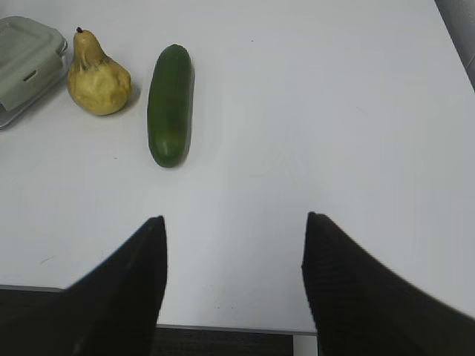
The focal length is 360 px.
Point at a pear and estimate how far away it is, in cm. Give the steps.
Position in the image: (96, 78)
Opposite edges: (70, 95), (111, 58)
Apparent span = √((111 − 70)² + (95 − 58)²) = 55 px
Actual span ≈ 5.9 cm
Distance from the camera = focal length × actual span / apparent span = 360 × 5.9 / 55 = 38.6 cm
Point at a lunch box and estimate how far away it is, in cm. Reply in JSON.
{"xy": [26, 63], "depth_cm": 39.8}
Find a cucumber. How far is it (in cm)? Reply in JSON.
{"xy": [170, 104], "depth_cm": 38.9}
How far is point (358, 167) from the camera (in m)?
0.391
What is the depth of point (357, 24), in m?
0.537
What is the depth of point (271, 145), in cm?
40.8
